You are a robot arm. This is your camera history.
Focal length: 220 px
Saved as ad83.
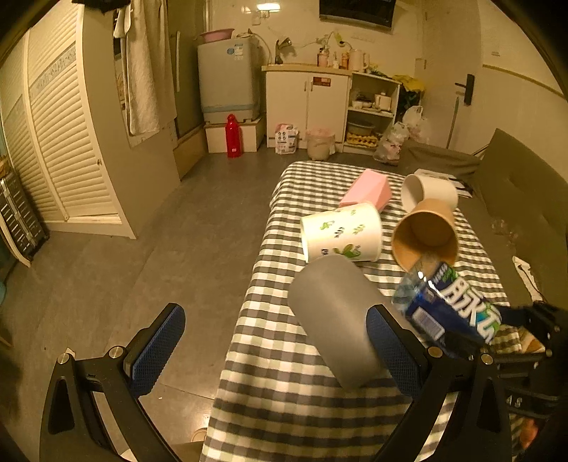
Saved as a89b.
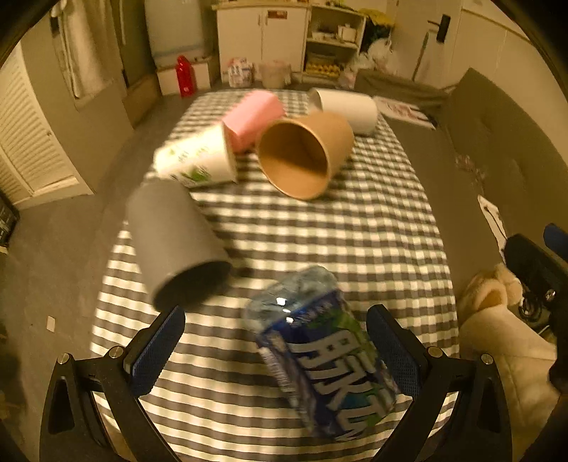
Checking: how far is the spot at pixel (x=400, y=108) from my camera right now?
79.6cm
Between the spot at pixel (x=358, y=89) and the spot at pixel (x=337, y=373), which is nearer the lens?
The spot at pixel (x=337, y=373)
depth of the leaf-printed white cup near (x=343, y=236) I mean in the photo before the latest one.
21.6cm
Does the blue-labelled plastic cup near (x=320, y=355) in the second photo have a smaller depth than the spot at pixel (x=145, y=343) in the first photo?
No
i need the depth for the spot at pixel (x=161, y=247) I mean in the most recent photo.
13.2cm
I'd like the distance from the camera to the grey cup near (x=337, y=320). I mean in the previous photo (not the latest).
14.0cm
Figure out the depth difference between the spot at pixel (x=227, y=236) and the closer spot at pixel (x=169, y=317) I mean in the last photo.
12.5cm
